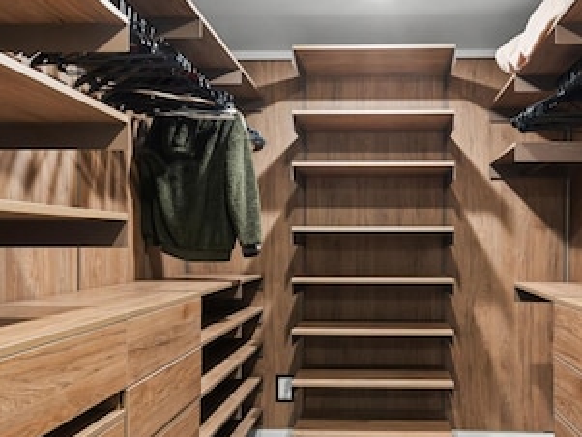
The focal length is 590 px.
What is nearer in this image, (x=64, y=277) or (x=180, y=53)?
(x=64, y=277)

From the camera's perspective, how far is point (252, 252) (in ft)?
8.46

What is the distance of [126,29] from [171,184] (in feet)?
3.39

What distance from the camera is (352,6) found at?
9.45 ft

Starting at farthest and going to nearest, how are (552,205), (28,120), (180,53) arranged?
(552,205) > (180,53) > (28,120)

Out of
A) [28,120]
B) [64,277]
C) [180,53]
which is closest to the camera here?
[28,120]

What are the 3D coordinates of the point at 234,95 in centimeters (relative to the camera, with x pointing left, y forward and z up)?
(29, 332, 66)

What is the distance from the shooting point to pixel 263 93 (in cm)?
354

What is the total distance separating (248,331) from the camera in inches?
129

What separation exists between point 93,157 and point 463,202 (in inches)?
76.3

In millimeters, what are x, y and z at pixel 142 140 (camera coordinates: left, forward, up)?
(665, 2858, 354)

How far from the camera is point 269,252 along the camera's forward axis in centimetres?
346

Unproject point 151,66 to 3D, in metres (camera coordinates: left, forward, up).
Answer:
(0.46, 2.11, 0.51)

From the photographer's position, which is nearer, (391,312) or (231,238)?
(231,238)

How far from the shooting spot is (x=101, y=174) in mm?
2461

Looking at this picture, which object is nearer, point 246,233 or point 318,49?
point 246,233

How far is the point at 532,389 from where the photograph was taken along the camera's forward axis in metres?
3.15

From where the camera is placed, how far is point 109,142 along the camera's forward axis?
1.73 m

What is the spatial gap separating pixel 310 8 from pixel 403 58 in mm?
537

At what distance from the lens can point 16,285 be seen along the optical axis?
1932 mm

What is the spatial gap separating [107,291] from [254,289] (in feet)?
3.89

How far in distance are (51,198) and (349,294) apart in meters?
1.73

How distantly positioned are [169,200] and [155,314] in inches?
33.0
